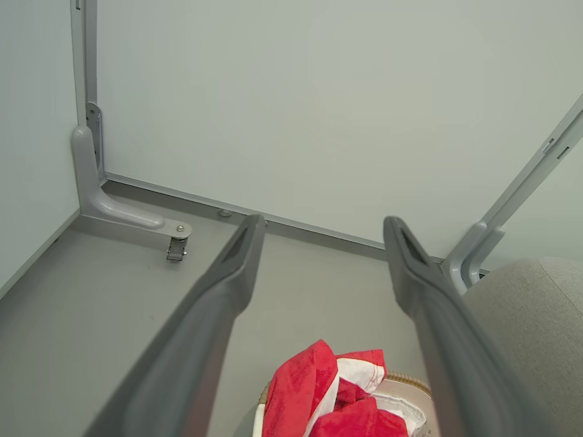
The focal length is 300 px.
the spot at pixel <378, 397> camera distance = 42.6 cm
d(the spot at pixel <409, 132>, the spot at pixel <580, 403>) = 53.4 cm
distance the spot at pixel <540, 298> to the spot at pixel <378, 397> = 29.9 cm
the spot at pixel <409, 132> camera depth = 62.7 cm
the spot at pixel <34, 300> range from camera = 47.0 cm
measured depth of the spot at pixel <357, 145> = 65.6 cm
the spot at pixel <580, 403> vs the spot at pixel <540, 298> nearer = the spot at pixel <580, 403>
